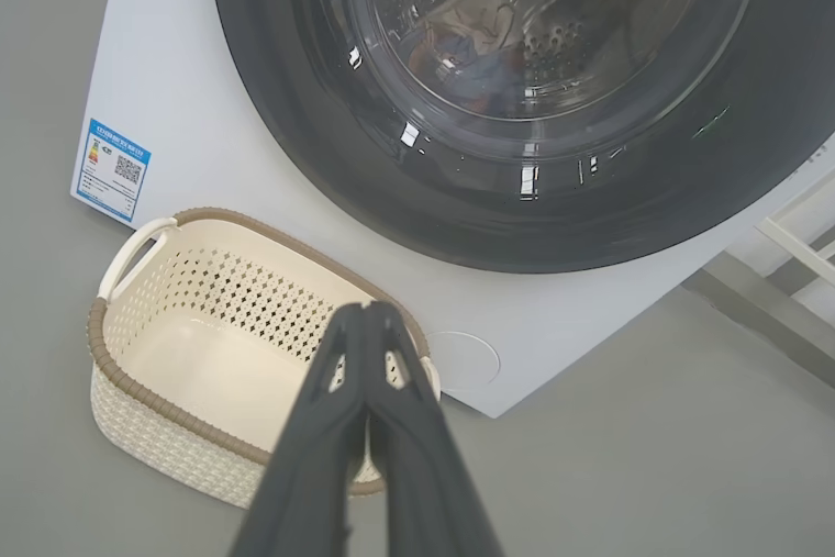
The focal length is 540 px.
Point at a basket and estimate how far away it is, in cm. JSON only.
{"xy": [208, 323], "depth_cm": 58.1}
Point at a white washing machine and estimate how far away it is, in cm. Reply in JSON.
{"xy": [452, 133], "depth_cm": 47.7}
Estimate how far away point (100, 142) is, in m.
0.54
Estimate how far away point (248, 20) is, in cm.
41.5
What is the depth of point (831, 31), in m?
0.34
